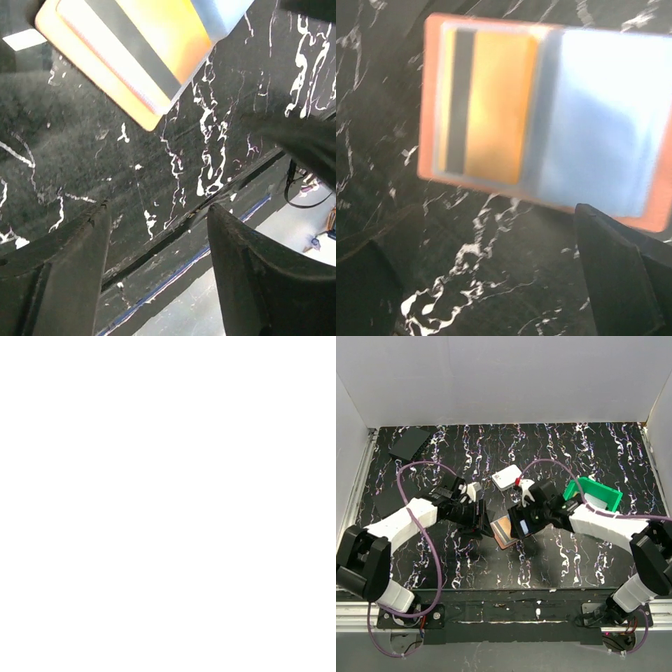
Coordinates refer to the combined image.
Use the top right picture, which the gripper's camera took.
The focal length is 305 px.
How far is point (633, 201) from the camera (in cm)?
17.8
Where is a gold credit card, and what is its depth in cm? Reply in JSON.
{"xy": [489, 105], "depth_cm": 18.0}
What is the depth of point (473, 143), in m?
0.19
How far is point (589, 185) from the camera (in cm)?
18.3
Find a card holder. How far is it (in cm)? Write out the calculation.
Position in the image: (667, 126)
Edge pixels: (556, 209), (573, 28)
Apparent size = sqrt((573 - 556)^2 + (209 - 28)^2) = 182 px
Physical size: about 10.6 cm
Distance from the camera = focal length * physical size / apparent size = 305 * 10.6 / 182 = 17.8 cm
